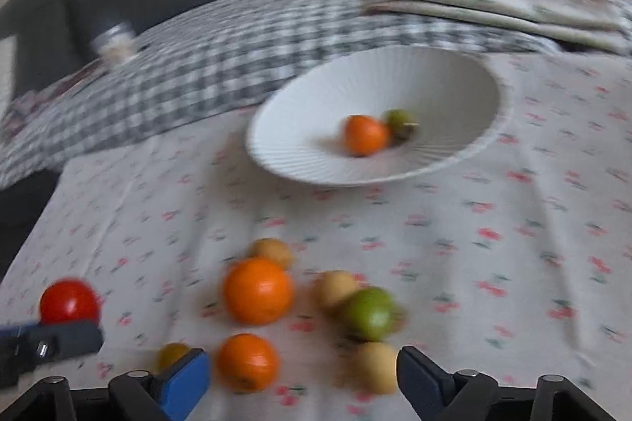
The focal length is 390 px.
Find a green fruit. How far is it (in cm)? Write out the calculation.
Location: (366, 317)
Opposite edges: (340, 313), (392, 315)
Apparent span = sqrt((392 - 340)^2 + (315 - 313)^2) = 52 px
Real span: about 2.8 cm
Depth = focal length * real span / apparent span = 390 * 2.8 / 52 = 21.0 cm
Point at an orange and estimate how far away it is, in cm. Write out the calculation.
Location: (258, 289)
Opposite edges: (232, 317), (281, 268)
Apparent span = sqrt((281 - 232)^2 + (317 - 268)^2) = 69 px
Real span: about 4.2 cm
Depth = focal length * real span / apparent span = 390 * 4.2 / 69 = 23.7 cm
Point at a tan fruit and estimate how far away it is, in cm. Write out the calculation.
Location: (273, 249)
Opposite edges: (253, 243), (295, 259)
Apparent span = sqrt((295 - 253)^2 + (259 - 243)^2) = 45 px
Real span: about 3.0 cm
Depth = focal length * real span / apparent span = 390 * 3.0 / 45 = 26.0 cm
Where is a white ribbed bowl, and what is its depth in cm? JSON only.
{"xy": [456, 100], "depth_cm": 29.4}
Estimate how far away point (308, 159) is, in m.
0.30
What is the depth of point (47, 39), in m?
0.89
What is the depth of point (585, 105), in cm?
26.5
